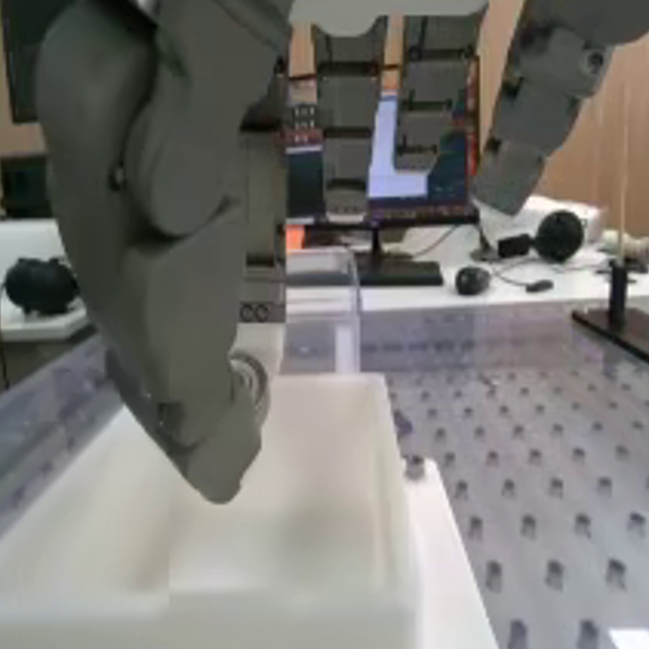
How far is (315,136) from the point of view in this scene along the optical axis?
3.691ft

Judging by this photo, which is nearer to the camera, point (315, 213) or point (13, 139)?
point (315, 213)

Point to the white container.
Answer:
(275, 632)

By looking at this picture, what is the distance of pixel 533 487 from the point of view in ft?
0.703

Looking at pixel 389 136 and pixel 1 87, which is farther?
pixel 1 87

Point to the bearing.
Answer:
(250, 379)

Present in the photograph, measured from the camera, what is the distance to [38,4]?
1.190 meters

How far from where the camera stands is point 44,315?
0.870 meters

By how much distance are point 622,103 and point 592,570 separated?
3045 millimetres

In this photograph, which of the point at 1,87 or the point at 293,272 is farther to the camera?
the point at 1,87

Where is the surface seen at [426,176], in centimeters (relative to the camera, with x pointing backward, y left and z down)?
(-108.6, -26.1, -28.7)

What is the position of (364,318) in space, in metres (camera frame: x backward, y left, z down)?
(-0.492, -0.046, -0.005)

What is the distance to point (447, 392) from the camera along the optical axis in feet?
1.029

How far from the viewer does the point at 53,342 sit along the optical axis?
2.548ft

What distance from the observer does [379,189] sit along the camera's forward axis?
1107 millimetres

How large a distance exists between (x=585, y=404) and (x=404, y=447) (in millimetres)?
138

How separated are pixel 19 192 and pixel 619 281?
1364 millimetres

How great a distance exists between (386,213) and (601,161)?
2.127m

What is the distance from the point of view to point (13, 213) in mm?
1153
